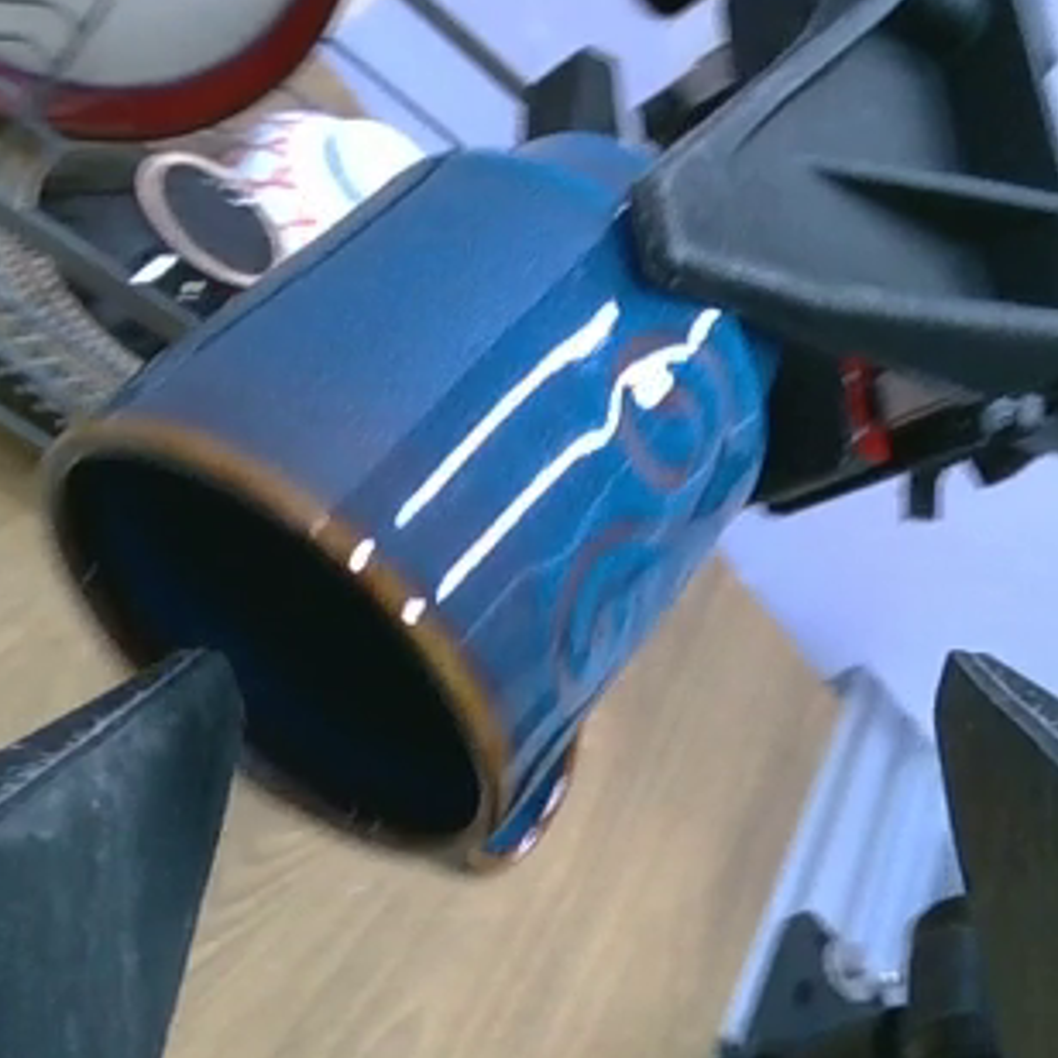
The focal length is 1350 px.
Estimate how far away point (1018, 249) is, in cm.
19.9
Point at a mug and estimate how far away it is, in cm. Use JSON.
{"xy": [420, 486], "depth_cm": 13.0}
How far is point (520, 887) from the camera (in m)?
0.49
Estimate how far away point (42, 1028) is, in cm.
10.2
